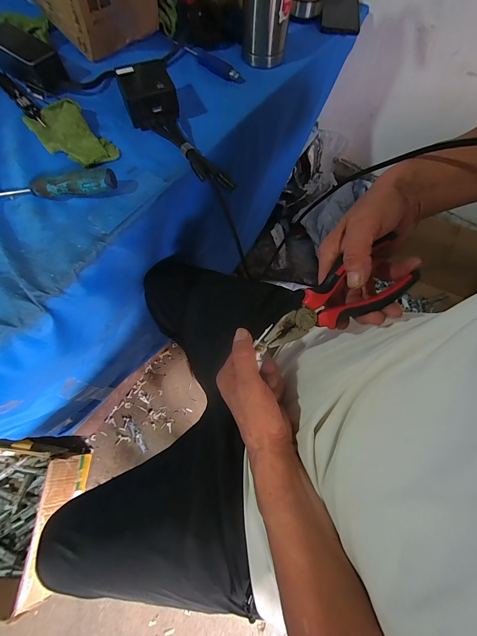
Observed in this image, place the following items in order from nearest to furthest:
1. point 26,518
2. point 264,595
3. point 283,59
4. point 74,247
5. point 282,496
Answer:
point 282,496 → point 264,595 → point 74,247 → point 283,59 → point 26,518

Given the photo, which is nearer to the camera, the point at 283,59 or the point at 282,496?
the point at 282,496

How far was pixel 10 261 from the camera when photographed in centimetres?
33.0

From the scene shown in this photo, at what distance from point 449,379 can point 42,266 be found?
0.431m

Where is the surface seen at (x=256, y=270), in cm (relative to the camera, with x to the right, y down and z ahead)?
(6.6, -17.9, 105.9)

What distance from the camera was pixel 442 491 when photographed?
6.93 inches

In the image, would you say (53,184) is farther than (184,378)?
No

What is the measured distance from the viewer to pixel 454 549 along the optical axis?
0.529 feet

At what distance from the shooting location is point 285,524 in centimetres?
23.3

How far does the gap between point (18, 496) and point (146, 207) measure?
86.3 centimetres

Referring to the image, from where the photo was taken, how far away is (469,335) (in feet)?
0.685

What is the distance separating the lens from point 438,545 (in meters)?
0.169

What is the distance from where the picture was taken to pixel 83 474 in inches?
30.95

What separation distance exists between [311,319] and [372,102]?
747mm

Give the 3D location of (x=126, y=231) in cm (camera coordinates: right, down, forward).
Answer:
(-15.3, -11.8, 38.4)

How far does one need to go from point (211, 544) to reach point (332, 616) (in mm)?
146

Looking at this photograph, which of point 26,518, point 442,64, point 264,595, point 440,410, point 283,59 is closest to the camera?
point 440,410

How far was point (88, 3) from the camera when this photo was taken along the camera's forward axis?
1.437 feet

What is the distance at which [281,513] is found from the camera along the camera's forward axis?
236mm

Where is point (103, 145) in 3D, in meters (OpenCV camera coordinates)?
(-0.198, -0.253, 0.415)

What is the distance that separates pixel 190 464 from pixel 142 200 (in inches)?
14.84

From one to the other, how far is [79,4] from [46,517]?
0.955 m

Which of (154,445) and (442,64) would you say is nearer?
(442,64)
